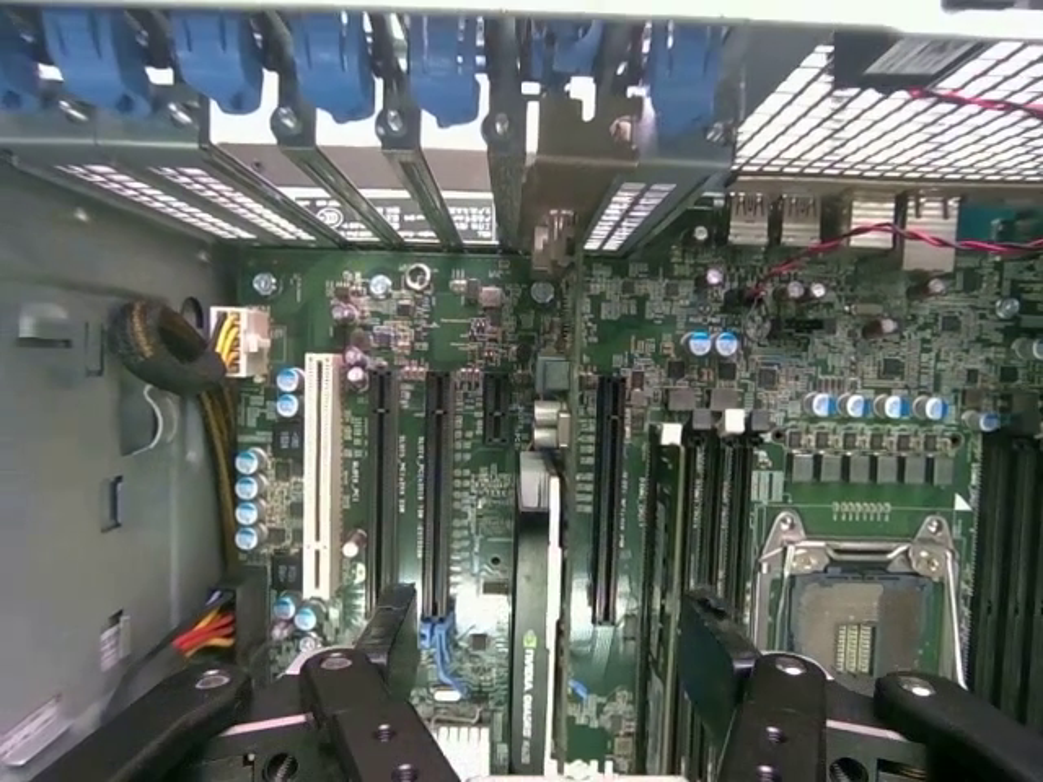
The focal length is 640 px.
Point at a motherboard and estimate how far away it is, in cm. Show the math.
Position in the image: (752, 424)
Edges: (240, 504), (978, 500)
Apparent span = √((978 − 240)² + (504 − 500)²) = 738 px
Actual span ≈ 27.1 cm
Distance = focal length × actual span / apparent span = 640 × 27.1 / 738 = 23.5 cm
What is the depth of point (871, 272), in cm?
22.9
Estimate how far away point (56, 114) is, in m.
0.120
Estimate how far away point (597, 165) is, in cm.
12.6
